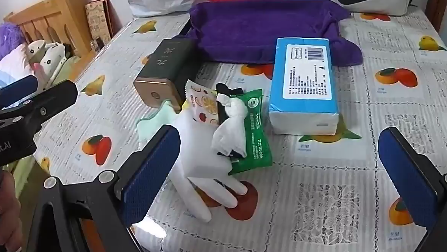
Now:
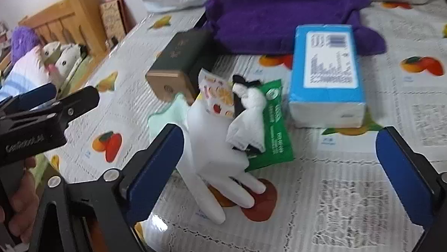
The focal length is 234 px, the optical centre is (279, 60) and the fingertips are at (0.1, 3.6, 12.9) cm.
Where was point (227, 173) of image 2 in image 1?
[212, 176]
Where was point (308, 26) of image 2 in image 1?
[288, 38]
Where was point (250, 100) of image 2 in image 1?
[233, 108]
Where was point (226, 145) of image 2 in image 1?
[211, 151]
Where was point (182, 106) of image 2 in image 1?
[170, 113]
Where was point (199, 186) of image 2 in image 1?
[187, 187]
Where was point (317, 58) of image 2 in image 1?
[295, 70]
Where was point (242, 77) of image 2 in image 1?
[225, 85]
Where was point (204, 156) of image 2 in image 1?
[191, 160]
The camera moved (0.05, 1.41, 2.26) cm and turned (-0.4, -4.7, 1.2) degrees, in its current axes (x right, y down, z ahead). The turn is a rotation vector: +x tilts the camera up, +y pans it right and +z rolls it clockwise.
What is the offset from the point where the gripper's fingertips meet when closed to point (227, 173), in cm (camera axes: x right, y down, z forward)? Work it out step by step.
Same point in image 1: (212, 176)
Lens distortion: too large to triangulate
Depth by eye ~ 21.6 cm
Right of the camera ~ -5.4 cm
Down from the camera ~ 11.6 cm
Offset = (right, down, depth) - fingertips = (-5.4, 11.6, 21.6) - (0.1, 3.6, 12.9) = (-5.5, 8.0, 8.7) cm
Is that point where the fingertips would close? no
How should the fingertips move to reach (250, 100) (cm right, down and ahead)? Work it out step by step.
Same point in image 1: (233, 108)
Lens distortion: small
Corrected for the turn = (233, 108) rotated by (0.4, 4.7, -1.2) degrees = (254, 106)
Parallax in y = 106 - 100 = 6 px, too small to triangulate
Depth by eye ~ 27.2 cm
Right of the camera = (x - centre x) * depth / focal length = (250 - 279) * 27.2 / 234 = -3.4 cm
Down from the camera = (y - centre y) * depth / focal length = (100 - 60) * 27.2 / 234 = 4.6 cm
Offset = (right, down, depth) - fingertips = (-3.4, 4.6, 27.2) - (0.1, 3.6, 12.9) = (-3.5, 1.0, 14.3) cm
Is that point where the fingertips would close? no
